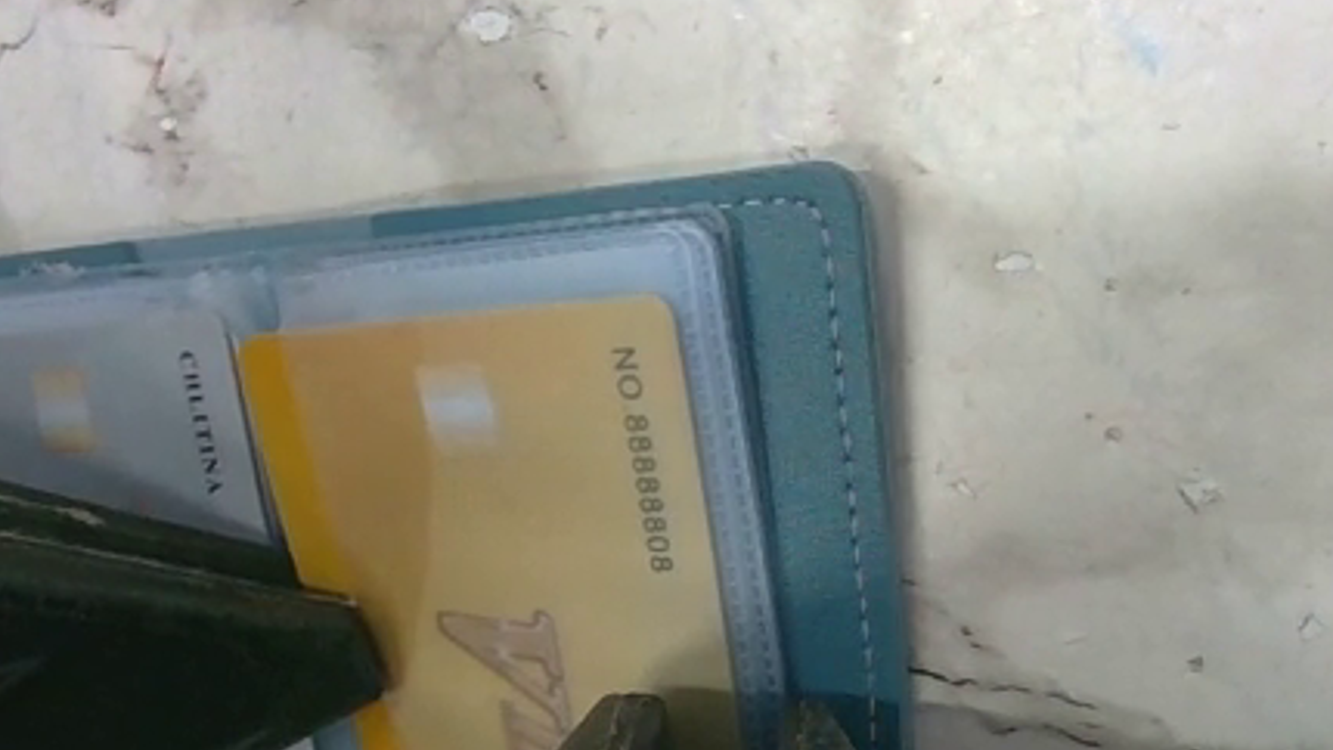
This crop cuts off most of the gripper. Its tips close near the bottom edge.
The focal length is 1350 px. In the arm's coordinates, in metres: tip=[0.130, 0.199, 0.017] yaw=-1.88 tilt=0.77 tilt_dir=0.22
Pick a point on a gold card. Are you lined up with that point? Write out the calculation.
Gold card: at (472, 435)
Where the gripper would land, going straight down: (722, 728)
Offset right in the picture ≈ -0.028 m
Offset up in the picture ≈ 0.032 m
Picture right, in the arm's axes = (cos(yaw), sin(yaw)) = (cos(-1.88), sin(-1.88)) = (-0.304, -0.953)
Picture up, in the arm's axes = (-sin(yaw), cos(yaw)) = (0.953, -0.304)
Move = offset right · picture right + offset up · picture up = -0.028 · (-0.304, -0.953) + 0.032 · (0.953, -0.304) = (0.039, 0.017) m
Goal = tip + move = (0.130, 0.199) + (0.039, 0.017) = (0.169, 0.216) m
Length of the move = √(0.039² + 0.017²) = 0.043 m
Lined up (within 0.02 m)? 0.043 ≥ 0.02, so no
